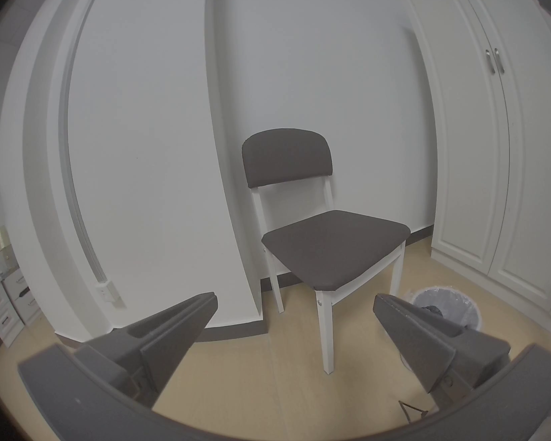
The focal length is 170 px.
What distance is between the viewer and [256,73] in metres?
0.642

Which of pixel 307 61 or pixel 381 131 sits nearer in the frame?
pixel 307 61

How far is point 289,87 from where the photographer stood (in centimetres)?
67.9

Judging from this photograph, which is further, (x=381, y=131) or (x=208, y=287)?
(x=381, y=131)

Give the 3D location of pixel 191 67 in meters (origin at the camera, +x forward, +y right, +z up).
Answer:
(0.384, -0.264, 0.448)

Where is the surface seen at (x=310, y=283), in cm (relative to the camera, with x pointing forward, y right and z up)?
(34.5, 7.1, -13.2)

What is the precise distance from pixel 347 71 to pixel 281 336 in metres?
1.316

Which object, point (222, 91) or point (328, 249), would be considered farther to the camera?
point (222, 91)

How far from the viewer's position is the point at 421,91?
728 mm

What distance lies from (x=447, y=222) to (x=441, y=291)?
546 mm

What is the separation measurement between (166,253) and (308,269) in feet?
1.556

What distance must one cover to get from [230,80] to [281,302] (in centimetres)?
104.7

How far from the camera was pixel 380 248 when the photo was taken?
15.18 inches

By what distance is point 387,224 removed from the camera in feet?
1.642

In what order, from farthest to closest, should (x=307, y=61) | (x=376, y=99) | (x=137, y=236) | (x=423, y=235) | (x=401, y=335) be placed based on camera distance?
(x=423, y=235) → (x=376, y=99) → (x=307, y=61) → (x=137, y=236) → (x=401, y=335)

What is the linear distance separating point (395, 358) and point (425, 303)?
0.228m

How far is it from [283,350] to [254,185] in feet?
2.110

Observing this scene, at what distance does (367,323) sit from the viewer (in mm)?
613

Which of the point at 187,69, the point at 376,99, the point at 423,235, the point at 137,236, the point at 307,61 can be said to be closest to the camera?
the point at 187,69

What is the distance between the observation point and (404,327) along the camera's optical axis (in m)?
0.058

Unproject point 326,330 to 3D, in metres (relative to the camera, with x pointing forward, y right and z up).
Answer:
(0.386, 0.123, -0.281)

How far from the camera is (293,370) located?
1.661ft

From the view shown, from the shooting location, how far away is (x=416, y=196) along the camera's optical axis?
3.116ft
